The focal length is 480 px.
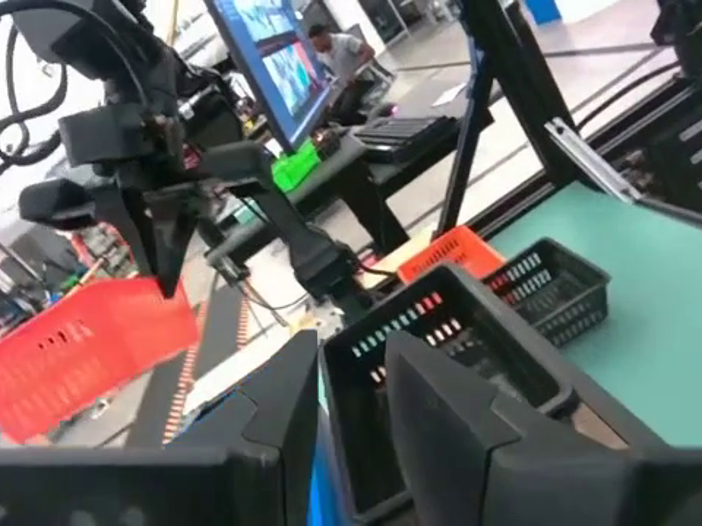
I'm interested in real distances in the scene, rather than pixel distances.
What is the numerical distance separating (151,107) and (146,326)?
15.7 centimetres

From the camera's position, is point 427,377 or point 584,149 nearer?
point 427,377

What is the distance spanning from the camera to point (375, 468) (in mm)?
260

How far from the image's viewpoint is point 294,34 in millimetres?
1234

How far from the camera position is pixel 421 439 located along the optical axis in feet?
0.26

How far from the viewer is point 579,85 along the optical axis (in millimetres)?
3071

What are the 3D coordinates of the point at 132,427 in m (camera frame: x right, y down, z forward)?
(-1.459, 1.098, 3.020)

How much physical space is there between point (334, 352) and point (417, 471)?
26.1 centimetres

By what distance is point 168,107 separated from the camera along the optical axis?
1.138ft

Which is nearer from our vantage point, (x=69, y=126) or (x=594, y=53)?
(x=69, y=126)

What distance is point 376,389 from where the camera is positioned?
34.6 centimetres

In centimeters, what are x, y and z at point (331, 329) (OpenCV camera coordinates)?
(-3.2, 10.4, 74.1)

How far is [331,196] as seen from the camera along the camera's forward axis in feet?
3.52

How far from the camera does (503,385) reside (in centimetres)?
29.2

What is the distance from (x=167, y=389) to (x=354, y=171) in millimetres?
2640

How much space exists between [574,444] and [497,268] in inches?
20.44

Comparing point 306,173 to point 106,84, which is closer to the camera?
point 106,84
